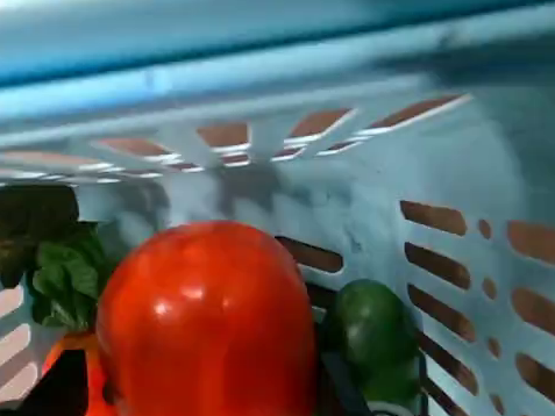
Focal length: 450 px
The tomato located at (206, 320) is located 4.1 centimetres from the end effector's fingertips.
